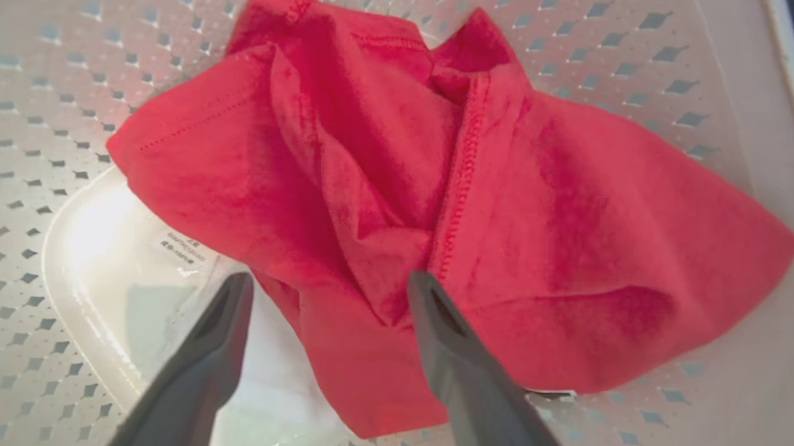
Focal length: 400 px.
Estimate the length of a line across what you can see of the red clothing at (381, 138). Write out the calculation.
Physical size ≈ 19.7 cm
Edge pixels: (247, 2), (623, 383)
Apparent size = √((623 - 247)² + (383 - 2)²) = 535 px
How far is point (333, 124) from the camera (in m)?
0.141
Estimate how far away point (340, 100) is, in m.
0.136
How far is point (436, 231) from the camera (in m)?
0.125
